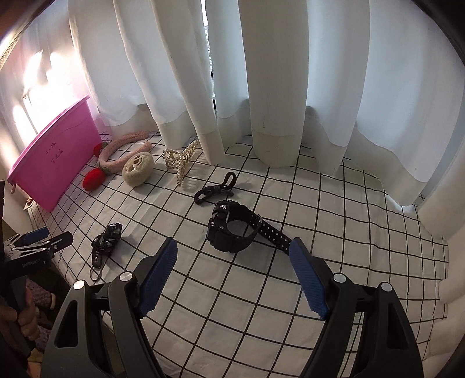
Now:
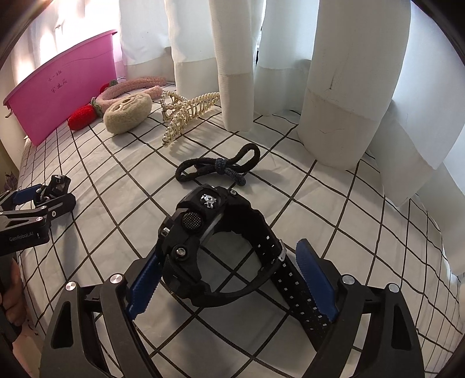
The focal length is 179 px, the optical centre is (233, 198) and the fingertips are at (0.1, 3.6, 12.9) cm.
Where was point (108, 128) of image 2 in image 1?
[129, 184]
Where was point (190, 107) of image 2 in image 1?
[184, 157]
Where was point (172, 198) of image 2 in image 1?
[198, 214]
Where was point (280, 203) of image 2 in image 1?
[254, 198]
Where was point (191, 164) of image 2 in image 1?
[200, 193]
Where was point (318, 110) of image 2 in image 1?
[261, 139]
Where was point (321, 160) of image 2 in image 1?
[272, 166]
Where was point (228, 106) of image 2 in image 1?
[208, 152]
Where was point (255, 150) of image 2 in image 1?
[232, 175]
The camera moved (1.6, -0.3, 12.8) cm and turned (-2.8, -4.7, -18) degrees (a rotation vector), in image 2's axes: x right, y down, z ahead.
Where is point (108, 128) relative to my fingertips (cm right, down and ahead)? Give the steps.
In image 1: (129, 184)
Lens distortion: too large to triangulate
Depth: about 18.6 cm
Right of the camera: about -17.0 cm
Down from the camera: about -9.4 cm
Offset = (right, down, depth) - fingertips = (-17.0, -9.4, 18.6) - (0.1, 3.6, 12.9) = (-17.1, -13.0, 5.7) cm
Between the fingers? no
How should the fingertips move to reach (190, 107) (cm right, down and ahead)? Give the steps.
In image 1: (184, 157)
Lens distortion: too large to triangulate
Depth: about 19.3 cm
Right of the camera: about -5.2 cm
Down from the camera: about -11.0 cm
Offset = (right, down, depth) - fingertips = (-5.2, -11.0, 19.3) - (0.1, 3.6, 12.9) = (-5.3, -14.6, 6.4) cm
Between the fingers? no
